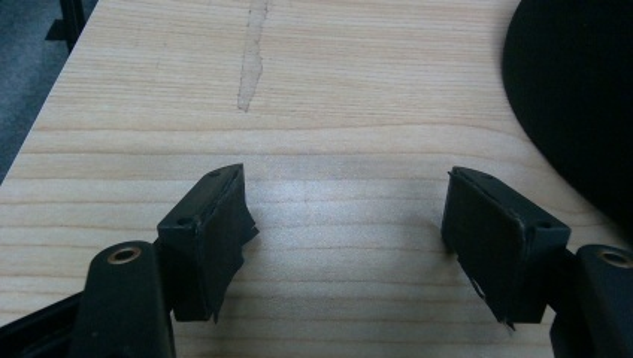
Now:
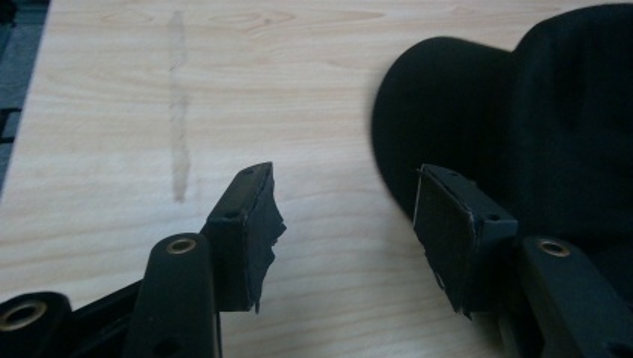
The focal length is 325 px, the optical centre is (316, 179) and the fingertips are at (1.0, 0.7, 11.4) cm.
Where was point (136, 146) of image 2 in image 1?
[204, 47]
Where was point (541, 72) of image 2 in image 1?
out of view
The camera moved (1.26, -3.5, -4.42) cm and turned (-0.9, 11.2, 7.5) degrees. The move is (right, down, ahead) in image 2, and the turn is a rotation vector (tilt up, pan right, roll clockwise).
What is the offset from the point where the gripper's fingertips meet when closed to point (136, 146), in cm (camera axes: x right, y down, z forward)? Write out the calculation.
In image 1: (204, 47)
Lens distortion: small
With the camera's turn undone = (204, 47) rotated by (0.9, -11.2, -7.5) degrees = (107, 49)
Parallax in y = 49 − 146 = -97 px
Pixels from centre = 49 − 179 = -130 px
Depth = (focal length × move down − pixels from centre × move ahead) ÷ parallax = (325 × (-3.5) − (-130) × (-4.42)) ÷ (-97) = (-1137.5 − 574.6) ÷ (-97) = -1712.1 ÷ (-97) = 17.7 cm
Right of the camera = (x − centre x) × depth ÷ focal length = (136 − 316) × 17.7 ÷ 325 = -9.8 cm
Down from the camera = (y − centre y) × depth ÷ focal length = (146 − 179) × 17.7 ÷ 325 = -1.8 cm
From the fingertips = (right, down, depth) − fingertips = (-9.8, -1.8, 17.7) − (1.0, 0.7, 11.4) = (-10.8, -2.5, 6.3) cm
Between the fingers? no
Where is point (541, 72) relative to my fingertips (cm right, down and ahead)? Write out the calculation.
In image 1: out of view, so can't triangulate
Estimated depth ≈ 15.5 cm
Right of the camera = (x − centre x) × depth ÷ focal length = (541 − 316) × 15.5 ÷ 325 = 10.7 cm
Down from the camera = (y − centre y) × depth ÷ focal length = (72 − 179) × 15.5 ÷ 325 = -5.1 cm
From the fingertips = (right, down, depth) − fingertips = (10.7, -5.1, 15.5) − (1.0, 0.7, 11.4) = (9.7, -5.8, 4.1) cm
Between the fingers? no
